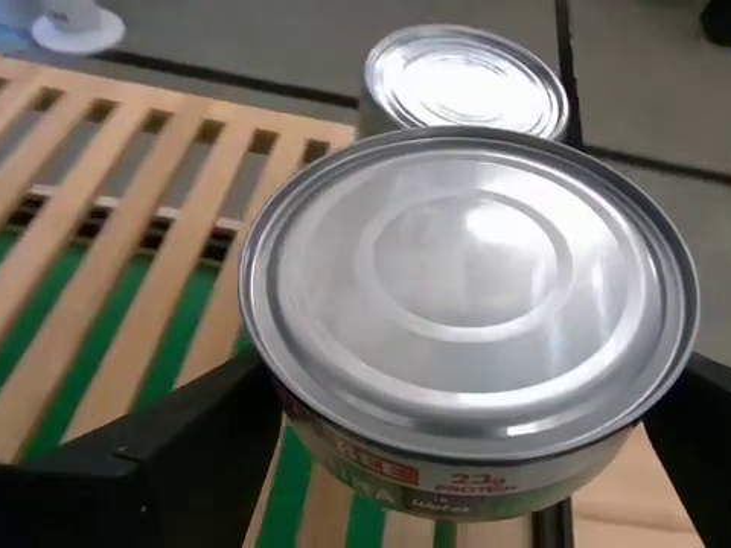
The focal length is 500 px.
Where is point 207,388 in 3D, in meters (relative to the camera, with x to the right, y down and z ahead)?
(-0.025, 0.019, 0.083)

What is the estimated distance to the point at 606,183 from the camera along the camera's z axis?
0.330 feet

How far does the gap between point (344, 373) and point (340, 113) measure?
6.016 feet

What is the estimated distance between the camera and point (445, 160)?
0.105 meters

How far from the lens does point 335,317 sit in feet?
0.280

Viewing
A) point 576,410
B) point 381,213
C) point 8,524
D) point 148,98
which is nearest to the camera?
point 8,524

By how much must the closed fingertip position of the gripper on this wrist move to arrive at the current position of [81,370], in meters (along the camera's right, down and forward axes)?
(-0.129, 0.018, 0.090)

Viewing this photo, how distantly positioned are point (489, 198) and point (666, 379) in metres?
0.046

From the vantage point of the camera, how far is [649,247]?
91 mm

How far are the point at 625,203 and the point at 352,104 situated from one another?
1855mm

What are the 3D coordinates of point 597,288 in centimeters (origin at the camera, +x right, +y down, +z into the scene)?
(4.2, 0.3, 8.5)

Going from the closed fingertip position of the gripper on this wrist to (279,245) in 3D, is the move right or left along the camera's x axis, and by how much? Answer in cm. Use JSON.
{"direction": "left", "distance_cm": 3.8}

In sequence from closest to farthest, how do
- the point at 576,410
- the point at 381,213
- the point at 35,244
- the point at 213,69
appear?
the point at 576,410 → the point at 381,213 → the point at 35,244 → the point at 213,69

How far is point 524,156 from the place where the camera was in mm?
106

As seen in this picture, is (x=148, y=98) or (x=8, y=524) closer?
(x=8, y=524)

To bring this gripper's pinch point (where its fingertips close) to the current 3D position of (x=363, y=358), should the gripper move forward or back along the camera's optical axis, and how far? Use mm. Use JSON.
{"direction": "back", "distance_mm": 27}

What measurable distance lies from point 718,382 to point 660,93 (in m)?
2.433

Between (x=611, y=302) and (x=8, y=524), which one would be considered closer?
(x=8, y=524)

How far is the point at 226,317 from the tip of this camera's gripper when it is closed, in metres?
0.117

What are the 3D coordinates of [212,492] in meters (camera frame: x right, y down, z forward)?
(-0.023, 0.033, 0.077)

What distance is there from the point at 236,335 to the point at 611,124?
6.773ft

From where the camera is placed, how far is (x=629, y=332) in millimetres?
80

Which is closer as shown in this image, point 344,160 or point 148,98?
point 344,160

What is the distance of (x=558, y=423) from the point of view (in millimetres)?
73

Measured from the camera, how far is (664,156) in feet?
5.833

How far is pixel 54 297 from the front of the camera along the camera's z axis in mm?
215

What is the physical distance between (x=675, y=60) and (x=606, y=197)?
2.720m
